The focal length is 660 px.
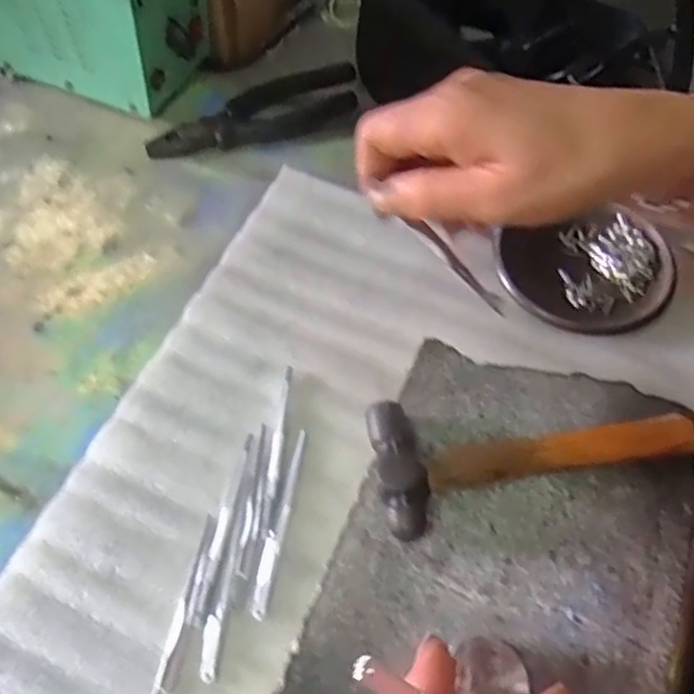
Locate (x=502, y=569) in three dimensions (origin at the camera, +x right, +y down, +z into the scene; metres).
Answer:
(0.070, 0.100, 0.295)

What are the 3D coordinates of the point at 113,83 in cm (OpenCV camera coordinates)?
(-17.7, -20.0, 50.0)

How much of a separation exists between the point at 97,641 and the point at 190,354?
0.166m

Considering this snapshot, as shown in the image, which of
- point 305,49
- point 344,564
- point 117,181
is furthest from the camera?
point 305,49

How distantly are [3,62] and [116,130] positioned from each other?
124 millimetres

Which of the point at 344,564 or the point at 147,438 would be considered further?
the point at 147,438

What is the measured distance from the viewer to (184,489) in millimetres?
366

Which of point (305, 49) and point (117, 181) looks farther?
point (305, 49)

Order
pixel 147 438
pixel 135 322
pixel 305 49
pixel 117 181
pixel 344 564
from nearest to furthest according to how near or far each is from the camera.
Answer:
pixel 344 564
pixel 147 438
pixel 135 322
pixel 117 181
pixel 305 49

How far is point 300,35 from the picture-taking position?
0.603 m

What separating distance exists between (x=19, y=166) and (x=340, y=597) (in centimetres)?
40.0

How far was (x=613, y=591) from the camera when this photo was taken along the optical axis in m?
0.290

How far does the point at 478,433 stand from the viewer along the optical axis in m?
0.327

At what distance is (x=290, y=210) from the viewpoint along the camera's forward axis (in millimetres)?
466

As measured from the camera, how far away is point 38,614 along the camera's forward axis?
0.333 metres

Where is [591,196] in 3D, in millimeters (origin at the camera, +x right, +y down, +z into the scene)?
(100, -61, 269)

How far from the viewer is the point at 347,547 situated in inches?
11.75

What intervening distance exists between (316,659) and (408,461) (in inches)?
3.62

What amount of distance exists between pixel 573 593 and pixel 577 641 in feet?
0.063

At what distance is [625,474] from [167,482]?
0.240m

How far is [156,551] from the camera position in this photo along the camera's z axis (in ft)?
1.147

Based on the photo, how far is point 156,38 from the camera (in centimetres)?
47.4

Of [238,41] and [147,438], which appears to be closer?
[147,438]
